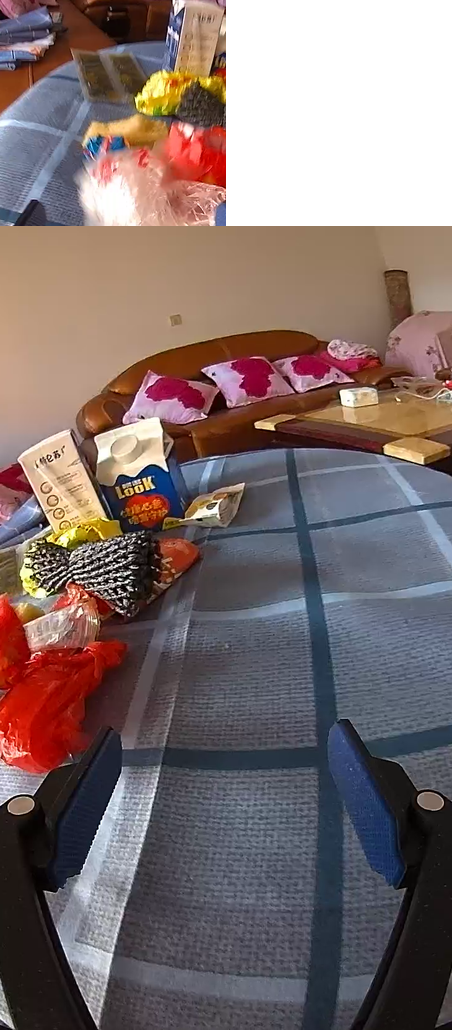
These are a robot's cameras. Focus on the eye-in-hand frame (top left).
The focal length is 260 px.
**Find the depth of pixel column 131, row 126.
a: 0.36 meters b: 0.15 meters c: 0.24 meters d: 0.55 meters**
c

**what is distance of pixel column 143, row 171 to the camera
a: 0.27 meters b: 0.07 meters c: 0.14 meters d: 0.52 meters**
c

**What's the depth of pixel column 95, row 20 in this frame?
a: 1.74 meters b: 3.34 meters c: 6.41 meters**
a

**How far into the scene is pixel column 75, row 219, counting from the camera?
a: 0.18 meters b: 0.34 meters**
a

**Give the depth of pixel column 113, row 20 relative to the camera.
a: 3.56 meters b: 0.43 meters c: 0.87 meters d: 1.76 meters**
d

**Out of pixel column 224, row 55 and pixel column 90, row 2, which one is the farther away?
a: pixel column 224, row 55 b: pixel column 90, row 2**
b

